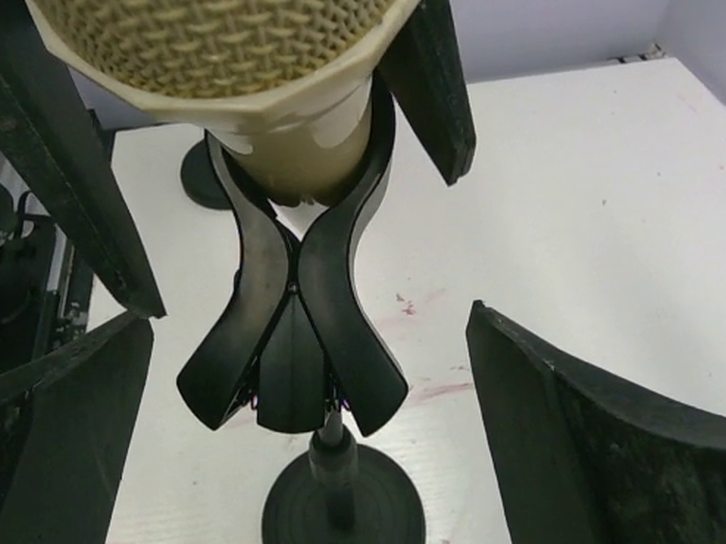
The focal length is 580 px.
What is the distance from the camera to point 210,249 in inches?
21.77

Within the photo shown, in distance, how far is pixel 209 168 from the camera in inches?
23.70

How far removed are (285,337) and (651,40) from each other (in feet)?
2.73

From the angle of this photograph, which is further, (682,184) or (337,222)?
(682,184)

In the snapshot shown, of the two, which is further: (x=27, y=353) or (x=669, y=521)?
(x=27, y=353)

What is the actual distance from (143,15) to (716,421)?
3.63 inches

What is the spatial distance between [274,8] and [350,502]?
0.34 m

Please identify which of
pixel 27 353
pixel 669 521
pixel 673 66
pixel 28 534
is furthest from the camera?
pixel 673 66

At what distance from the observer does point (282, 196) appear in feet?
0.48

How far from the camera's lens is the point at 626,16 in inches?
29.39

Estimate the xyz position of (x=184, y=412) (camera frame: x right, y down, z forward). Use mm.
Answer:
(-140, 110, 450)

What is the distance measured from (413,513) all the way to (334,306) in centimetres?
30.4

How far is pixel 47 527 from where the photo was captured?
0.09 metres

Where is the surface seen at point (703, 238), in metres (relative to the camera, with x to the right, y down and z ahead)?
(0.318, -0.031, 0.552)

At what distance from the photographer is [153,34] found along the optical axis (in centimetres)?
6.9

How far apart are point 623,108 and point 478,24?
0.660ft

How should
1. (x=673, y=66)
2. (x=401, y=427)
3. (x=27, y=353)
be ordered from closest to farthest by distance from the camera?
(x=401, y=427) < (x=27, y=353) < (x=673, y=66)

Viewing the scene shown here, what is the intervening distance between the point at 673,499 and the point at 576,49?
32.02 inches

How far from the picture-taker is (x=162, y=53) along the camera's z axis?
0.234 feet

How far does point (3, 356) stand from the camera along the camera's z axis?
0.47 meters

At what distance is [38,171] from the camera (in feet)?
0.28

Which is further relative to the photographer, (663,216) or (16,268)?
(663,216)

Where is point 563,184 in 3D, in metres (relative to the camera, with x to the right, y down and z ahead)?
(0.206, -0.090, 0.600)
